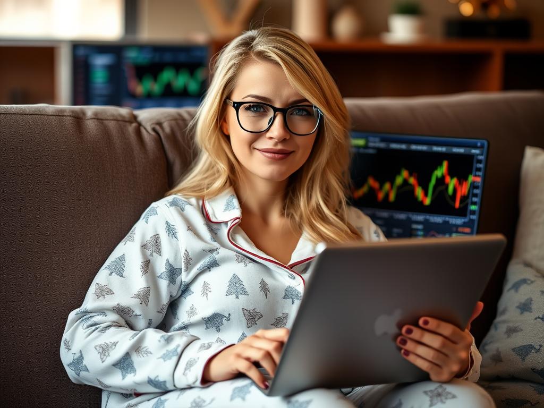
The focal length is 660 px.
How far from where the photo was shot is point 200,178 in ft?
4.66

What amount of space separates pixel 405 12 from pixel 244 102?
7.63 feet

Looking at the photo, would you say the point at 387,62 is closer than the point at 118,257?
No

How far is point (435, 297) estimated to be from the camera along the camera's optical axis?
1.00 metres

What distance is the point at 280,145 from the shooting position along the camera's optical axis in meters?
1.34

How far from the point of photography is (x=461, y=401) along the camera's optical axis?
104 cm

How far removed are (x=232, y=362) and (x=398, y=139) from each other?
83 centimetres

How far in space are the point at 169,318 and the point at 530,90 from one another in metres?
3.04

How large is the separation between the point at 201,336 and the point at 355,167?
663 mm

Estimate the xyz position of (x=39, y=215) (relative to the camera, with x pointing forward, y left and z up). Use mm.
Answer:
(1287, 456, -22)

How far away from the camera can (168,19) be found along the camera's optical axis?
3492 mm

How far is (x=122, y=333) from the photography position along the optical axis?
45.1 inches

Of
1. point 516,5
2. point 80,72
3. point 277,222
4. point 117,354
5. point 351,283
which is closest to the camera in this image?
point 351,283

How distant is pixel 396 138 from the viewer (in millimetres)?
1664

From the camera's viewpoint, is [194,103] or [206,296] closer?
[206,296]

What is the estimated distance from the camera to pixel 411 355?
104 cm

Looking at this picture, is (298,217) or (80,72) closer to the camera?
(298,217)

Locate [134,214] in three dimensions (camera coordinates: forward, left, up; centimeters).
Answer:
(139, 29, -2)

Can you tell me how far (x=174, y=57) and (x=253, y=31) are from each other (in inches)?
69.8

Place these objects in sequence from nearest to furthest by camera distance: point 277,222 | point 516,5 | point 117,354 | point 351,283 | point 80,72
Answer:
point 351,283 → point 117,354 → point 277,222 → point 80,72 → point 516,5

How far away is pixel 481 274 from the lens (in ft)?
3.30

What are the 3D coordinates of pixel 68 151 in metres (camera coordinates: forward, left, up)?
(1.35, 0.42, 0.11)

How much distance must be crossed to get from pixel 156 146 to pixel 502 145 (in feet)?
3.22
